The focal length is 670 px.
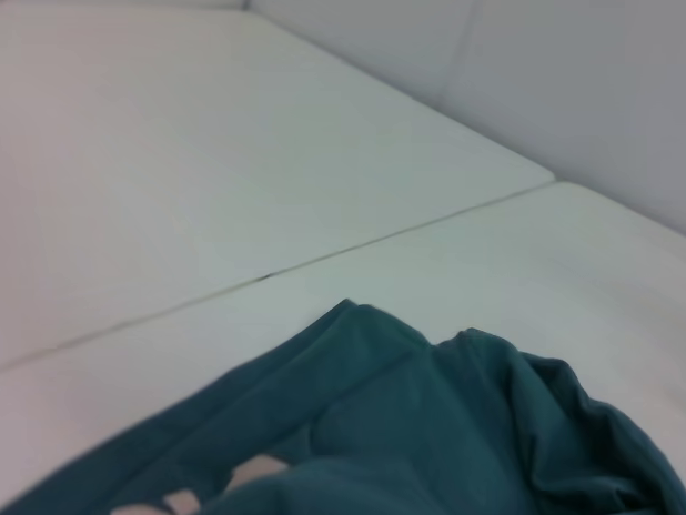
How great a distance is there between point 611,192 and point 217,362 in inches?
21.93

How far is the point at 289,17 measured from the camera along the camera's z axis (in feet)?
3.296

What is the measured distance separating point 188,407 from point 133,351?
5.1 centimetres

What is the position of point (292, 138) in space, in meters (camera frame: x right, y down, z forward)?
(-0.051, -0.120, 0.678)

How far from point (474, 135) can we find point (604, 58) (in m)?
0.168

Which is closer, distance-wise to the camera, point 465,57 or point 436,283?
point 436,283

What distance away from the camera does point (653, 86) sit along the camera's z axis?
2.333 ft

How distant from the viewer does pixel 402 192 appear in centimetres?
63.7

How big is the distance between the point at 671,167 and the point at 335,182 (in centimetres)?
36.7

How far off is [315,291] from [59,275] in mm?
161

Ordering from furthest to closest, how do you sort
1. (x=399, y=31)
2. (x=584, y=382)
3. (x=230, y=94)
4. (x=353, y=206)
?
1. (x=399, y=31)
2. (x=230, y=94)
3. (x=353, y=206)
4. (x=584, y=382)

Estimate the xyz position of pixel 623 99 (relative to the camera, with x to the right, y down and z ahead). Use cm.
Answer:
(29.8, -16.9, 73.4)

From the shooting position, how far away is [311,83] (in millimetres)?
836

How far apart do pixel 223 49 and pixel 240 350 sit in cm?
57.5

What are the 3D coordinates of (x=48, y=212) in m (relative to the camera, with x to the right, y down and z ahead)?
(-0.199, -0.030, 0.458)

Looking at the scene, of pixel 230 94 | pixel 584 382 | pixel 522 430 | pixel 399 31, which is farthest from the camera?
pixel 399 31

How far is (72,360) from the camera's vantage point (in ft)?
1.149

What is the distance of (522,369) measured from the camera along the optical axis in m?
0.340

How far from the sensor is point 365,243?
1.752 feet

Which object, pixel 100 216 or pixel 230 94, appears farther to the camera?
pixel 230 94

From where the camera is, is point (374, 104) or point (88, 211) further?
point (374, 104)

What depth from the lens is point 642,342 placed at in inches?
20.04

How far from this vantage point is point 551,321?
50.3 cm
